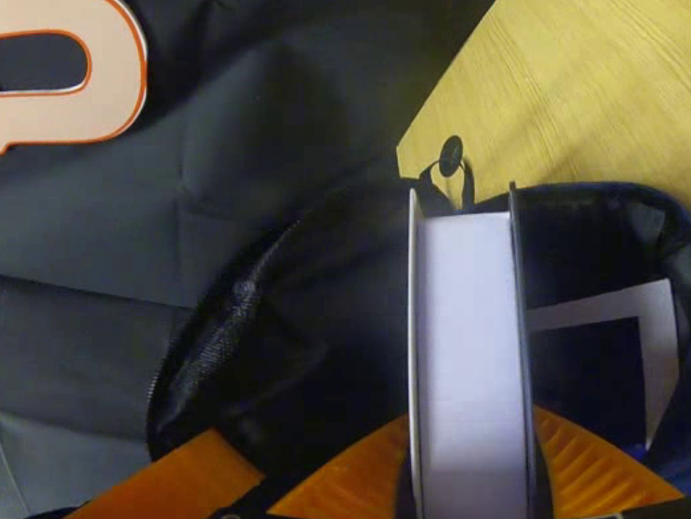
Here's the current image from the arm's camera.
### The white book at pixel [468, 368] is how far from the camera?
~12.4 centimeters

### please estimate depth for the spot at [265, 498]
~9.5 centimeters

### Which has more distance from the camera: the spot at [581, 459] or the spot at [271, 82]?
the spot at [271, 82]

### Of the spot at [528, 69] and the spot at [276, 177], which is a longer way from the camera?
the spot at [276, 177]

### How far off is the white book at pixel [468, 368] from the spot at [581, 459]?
~4.8 centimeters

